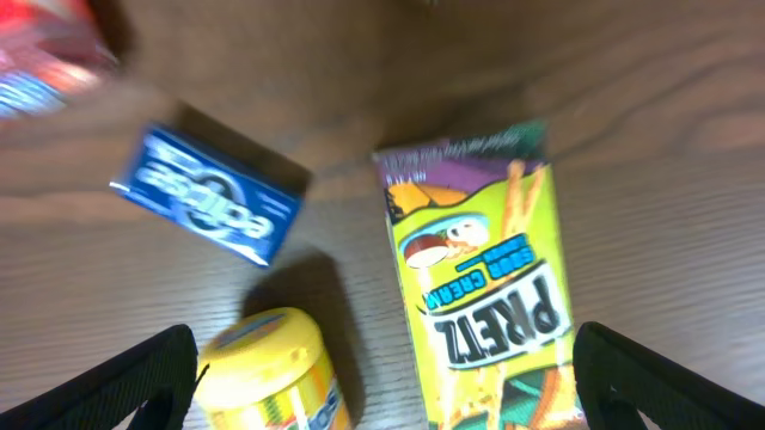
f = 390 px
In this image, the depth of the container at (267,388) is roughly 15.8 cm.
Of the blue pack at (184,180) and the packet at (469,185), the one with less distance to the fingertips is the packet.
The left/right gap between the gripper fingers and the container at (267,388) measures 4.6 cm to the left.
